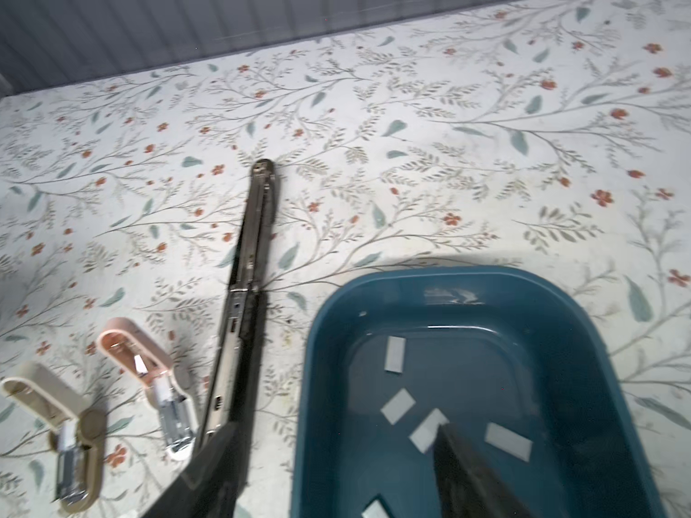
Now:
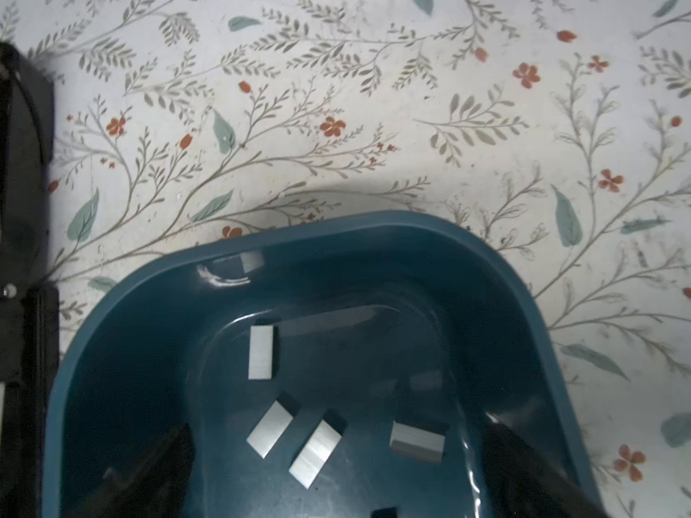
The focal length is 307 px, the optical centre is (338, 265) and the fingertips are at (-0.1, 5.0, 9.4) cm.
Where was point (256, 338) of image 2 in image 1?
[392, 344]
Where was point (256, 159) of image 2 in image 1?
[399, 234]
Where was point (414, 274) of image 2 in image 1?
[511, 316]
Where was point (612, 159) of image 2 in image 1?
[679, 262]
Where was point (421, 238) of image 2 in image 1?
[525, 289]
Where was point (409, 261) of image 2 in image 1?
[510, 304]
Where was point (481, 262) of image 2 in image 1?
[570, 314]
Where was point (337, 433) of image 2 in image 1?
[446, 419]
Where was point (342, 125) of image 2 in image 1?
[459, 219]
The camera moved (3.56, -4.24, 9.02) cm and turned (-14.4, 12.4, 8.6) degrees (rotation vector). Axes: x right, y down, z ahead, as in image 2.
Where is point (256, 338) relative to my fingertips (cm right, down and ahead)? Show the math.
In image 1: (392, 344)
Lens distortion: small
Corrected for the turn = (392, 344) rotated by (14.4, -12.4, -8.6) degrees = (329, 261)
Parallax in y = 261 − 338 = -77 px
Pixels from centre = 261 − 265 = -4 px
Depth = (focal length × move down − pixels from centre × move ahead) / parallax = (307 × (-4.24) − (-4) × 9.02) / (-77) = (-1301.68 − (-36.08)) / (-77) = -1265.6 / (-77) = 16.4 cm
Right of the camera ≈ -4.4 cm
Down from the camera ≈ 3.7 cm
From the fingertips = (right, down, depth) − fingertips = (-4.4, 3.7, 16.4) − (-0.1, 5.0, 9.4) = (-4.3, -1.3, 7.0) cm
Between the fingers? no
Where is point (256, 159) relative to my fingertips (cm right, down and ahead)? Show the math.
In image 1: (399, 234)
Lens distortion: small
Corrected for the turn = (399, 234) rotated by (14.4, -12.4, -8.6) degrees = (322, 149)
Parallax in x = 322 − 256 = 66 px
Pixels from centre = 322 − 338 = -16 px
Depth = (focal length × move right − pixels from centre × move ahead) / parallax = (307 × 3.56 − (-16) × 9.02) / 66 = (1092.92 − (-144.32)) / 66 = 1237.24 / 66 = 18.7 cm
Right of the camera ≈ -4.9 cm
Down from the camera ≈ -6.0 cm
From the fingertips = (right, down, depth) − fingertips = (-4.9, -6.0, 18.7) − (-0.1, 5.0, 9.4) = (-4.8, -11.0, 9.3) cm
Between the fingers? no
